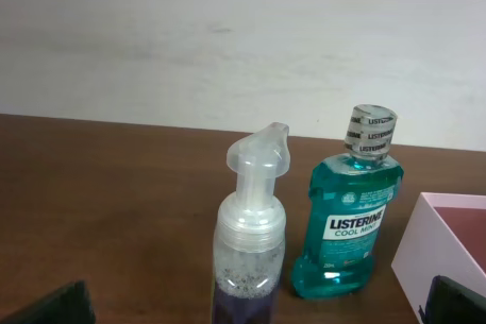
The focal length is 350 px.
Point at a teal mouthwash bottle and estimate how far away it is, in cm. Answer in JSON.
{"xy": [357, 175], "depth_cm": 24.6}
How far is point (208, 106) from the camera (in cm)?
60.1
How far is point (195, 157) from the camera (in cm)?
52.8
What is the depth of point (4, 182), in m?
0.42
